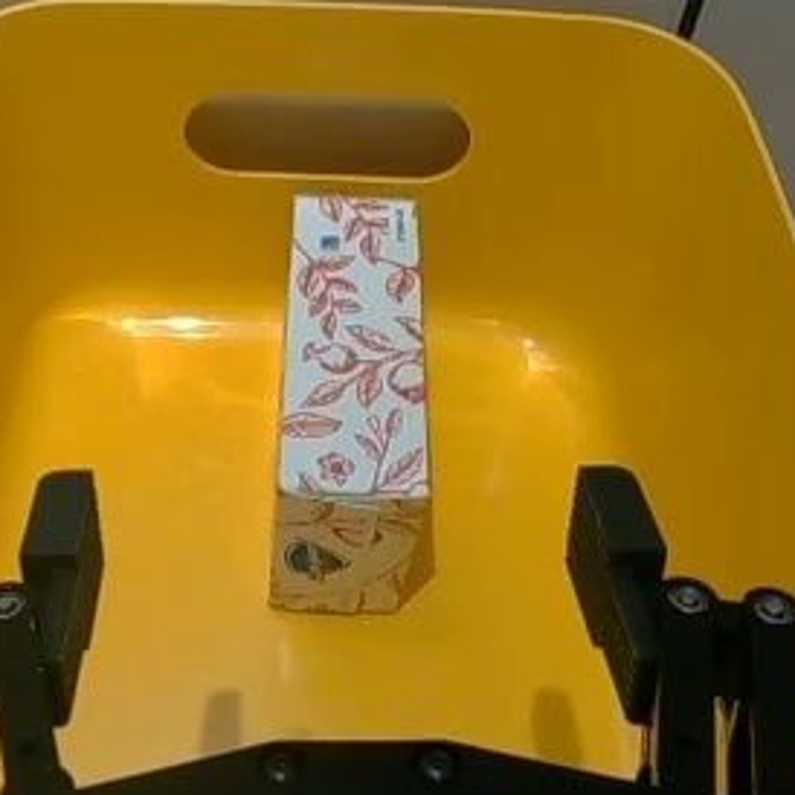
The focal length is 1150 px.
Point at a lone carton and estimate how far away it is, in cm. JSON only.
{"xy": [355, 349], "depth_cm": 29.1}
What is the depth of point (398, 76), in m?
0.310
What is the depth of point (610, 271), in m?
0.339
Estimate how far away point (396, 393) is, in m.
0.282
